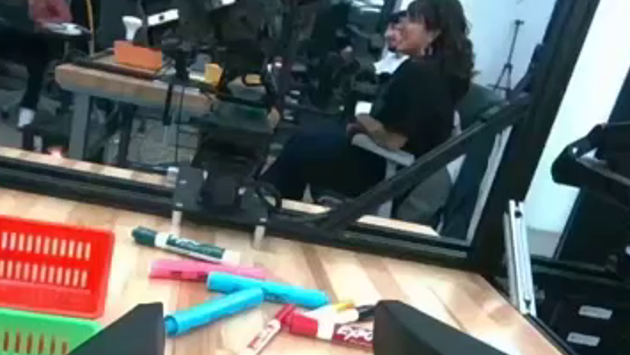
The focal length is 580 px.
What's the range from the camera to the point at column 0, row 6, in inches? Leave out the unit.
126.5

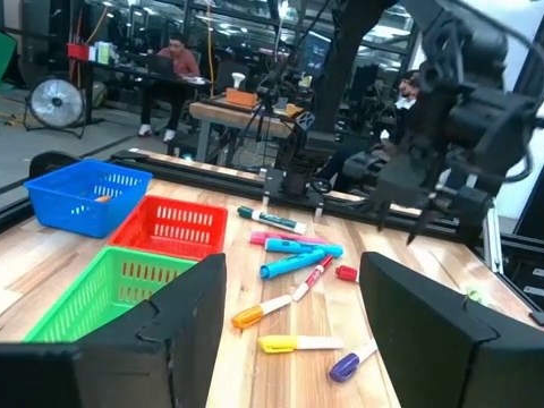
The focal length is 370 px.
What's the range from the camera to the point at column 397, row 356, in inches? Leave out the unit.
3.3

